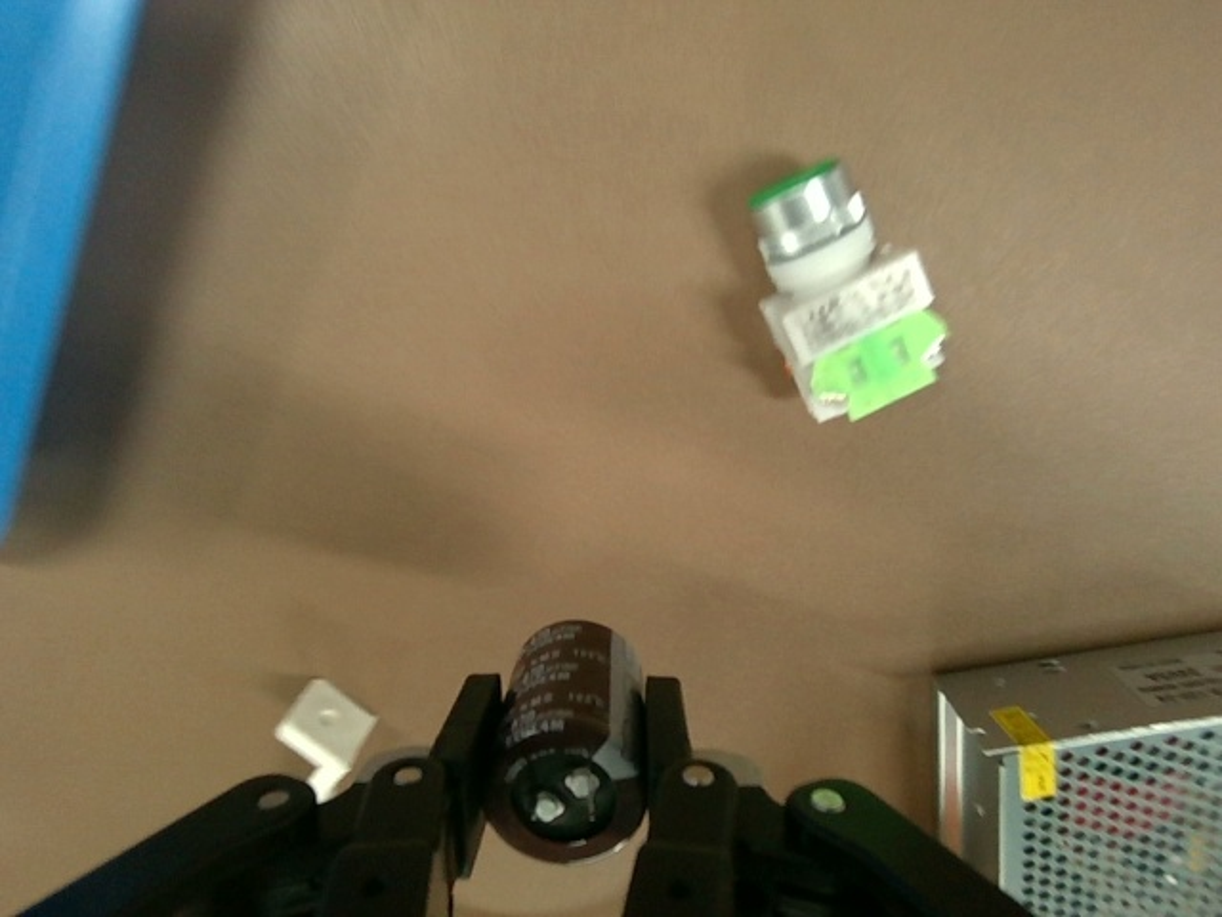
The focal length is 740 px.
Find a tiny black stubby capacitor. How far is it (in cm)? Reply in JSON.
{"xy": [566, 793], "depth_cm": 13.1}
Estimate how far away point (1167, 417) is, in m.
0.227
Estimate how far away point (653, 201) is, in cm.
20.2
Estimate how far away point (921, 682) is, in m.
0.258
